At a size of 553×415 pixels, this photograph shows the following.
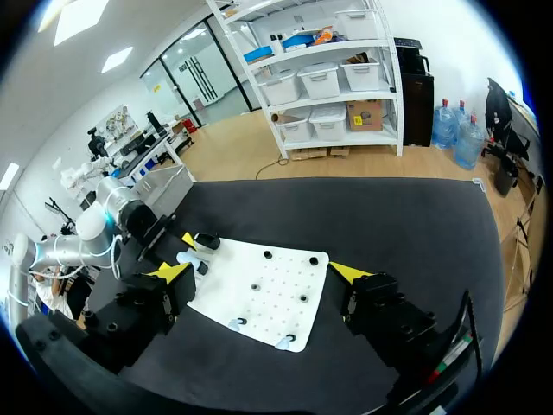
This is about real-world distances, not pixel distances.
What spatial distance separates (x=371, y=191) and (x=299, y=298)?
0.773 ft

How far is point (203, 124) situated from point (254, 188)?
4.503 m

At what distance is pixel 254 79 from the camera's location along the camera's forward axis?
1.248 meters

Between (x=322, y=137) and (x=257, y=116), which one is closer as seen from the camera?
(x=322, y=137)

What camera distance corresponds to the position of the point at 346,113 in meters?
1.343

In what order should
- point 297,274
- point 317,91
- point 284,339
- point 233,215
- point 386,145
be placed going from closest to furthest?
point 284,339 < point 297,274 < point 233,215 < point 317,91 < point 386,145

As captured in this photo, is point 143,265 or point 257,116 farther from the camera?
point 257,116

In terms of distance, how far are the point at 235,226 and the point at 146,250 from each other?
20.3 centimetres

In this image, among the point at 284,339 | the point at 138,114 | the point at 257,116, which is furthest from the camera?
the point at 138,114

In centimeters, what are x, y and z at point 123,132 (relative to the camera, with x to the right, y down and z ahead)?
(-341.8, -166.7, 318.5)

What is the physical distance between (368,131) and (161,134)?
329.7 cm

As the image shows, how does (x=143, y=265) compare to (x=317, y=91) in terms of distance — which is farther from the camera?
(x=317, y=91)

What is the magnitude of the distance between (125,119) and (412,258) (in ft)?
16.920

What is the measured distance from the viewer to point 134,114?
134.45 inches

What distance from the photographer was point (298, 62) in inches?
53.94

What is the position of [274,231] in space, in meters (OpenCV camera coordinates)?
(0.016, 0.056, 0.343)

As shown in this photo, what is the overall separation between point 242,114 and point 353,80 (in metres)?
2.930

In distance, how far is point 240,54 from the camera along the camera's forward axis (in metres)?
1.090

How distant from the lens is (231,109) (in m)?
3.631

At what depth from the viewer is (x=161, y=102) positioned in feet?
12.640

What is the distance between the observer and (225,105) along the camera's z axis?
3602 mm

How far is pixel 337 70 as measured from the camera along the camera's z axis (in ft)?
3.665

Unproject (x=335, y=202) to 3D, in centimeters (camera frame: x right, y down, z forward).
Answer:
(13.2, 0.2, 33.0)
